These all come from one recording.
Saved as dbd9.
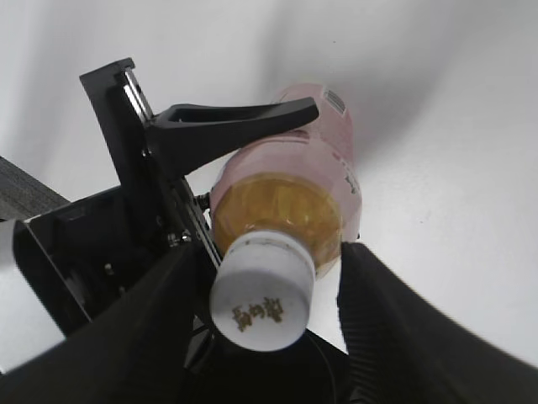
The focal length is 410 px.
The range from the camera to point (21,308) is 0.12 m.
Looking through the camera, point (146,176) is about 0.17 m away.
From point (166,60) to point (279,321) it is 0.30 m.
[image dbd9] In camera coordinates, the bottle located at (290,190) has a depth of 0.14 m.
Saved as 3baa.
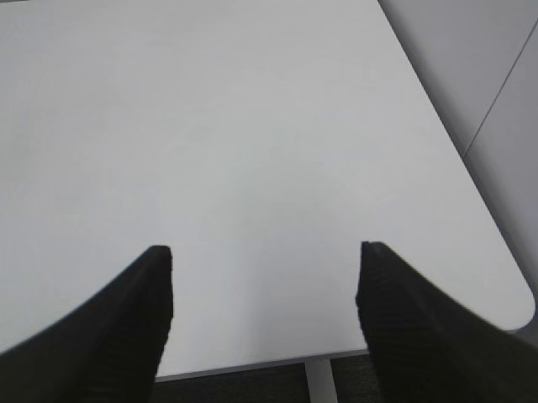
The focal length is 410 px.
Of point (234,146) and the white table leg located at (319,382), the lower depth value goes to point (234,146).
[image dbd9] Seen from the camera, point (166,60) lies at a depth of 0.36 m.
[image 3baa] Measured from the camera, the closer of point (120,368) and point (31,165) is point (120,368).
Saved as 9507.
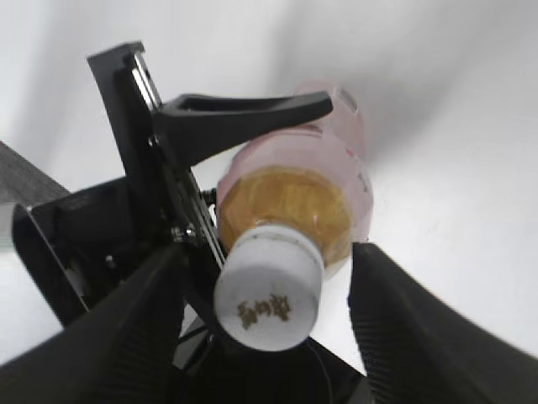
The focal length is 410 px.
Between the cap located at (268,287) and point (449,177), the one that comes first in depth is the cap located at (268,287).
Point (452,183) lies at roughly 0.29 m from the camera.
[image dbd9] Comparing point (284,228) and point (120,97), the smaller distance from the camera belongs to point (284,228).
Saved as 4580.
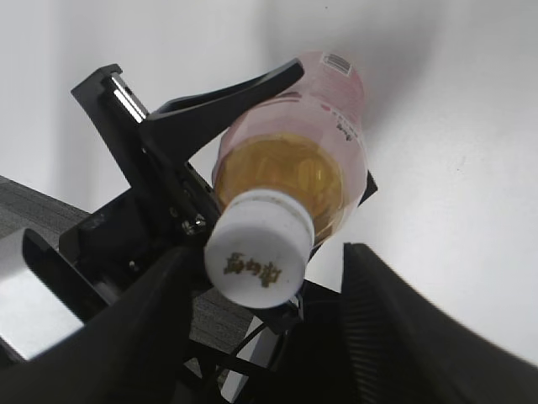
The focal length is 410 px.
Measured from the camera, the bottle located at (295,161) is 0.13 m away.
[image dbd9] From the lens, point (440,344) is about 0.07 m away.
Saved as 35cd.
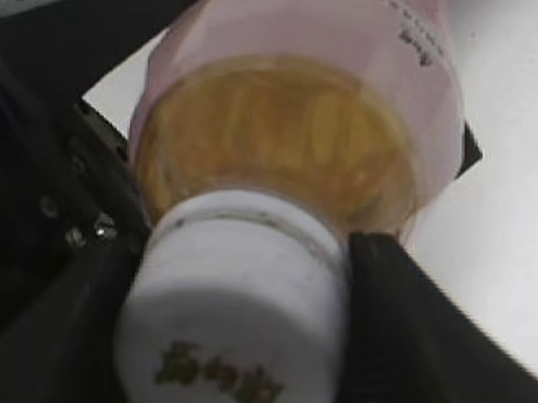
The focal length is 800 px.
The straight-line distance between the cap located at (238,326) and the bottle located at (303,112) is 0.04 m.
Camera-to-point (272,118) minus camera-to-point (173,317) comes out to 0.02 m.
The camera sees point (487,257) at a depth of 0.32 m.
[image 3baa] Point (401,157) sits 0.44 m from the camera.
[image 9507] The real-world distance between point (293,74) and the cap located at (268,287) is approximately 0.24 m.
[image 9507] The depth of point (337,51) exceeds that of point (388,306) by 0.22 m.
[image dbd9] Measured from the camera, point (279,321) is 0.11 m away.
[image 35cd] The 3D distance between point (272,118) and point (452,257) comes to 0.23 m.
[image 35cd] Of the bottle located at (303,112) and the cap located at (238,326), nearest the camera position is the cap.
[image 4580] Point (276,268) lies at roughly 0.11 m from the camera.
